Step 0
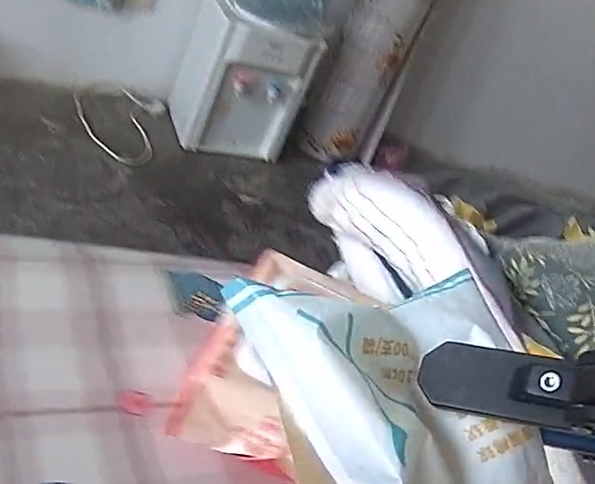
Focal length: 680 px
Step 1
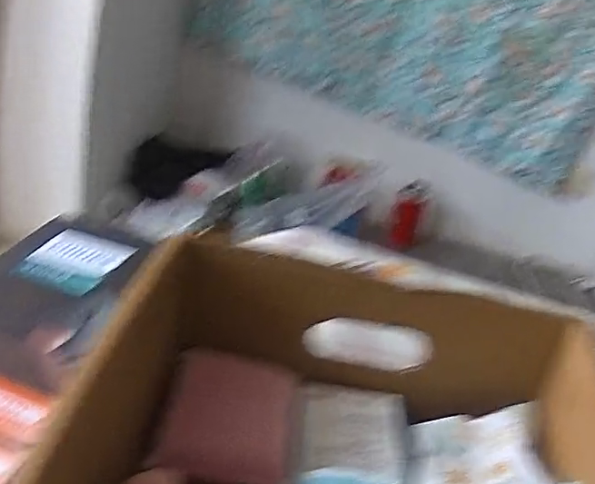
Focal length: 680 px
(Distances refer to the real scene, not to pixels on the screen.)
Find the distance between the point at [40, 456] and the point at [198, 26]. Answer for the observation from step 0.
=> Approx. 4.7ft
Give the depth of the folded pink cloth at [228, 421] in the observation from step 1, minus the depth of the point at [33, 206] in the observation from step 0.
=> -3.0ft
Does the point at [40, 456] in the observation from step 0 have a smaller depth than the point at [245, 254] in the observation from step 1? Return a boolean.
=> True
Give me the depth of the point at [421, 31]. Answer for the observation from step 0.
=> Approx. 5.5ft
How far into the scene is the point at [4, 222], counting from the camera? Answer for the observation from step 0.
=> Approx. 4.1ft
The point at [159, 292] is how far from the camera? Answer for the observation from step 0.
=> Approx. 1.6ft
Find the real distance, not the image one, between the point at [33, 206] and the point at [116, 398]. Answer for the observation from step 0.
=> Approx. 3.3ft
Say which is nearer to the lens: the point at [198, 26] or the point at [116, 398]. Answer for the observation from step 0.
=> The point at [116, 398]
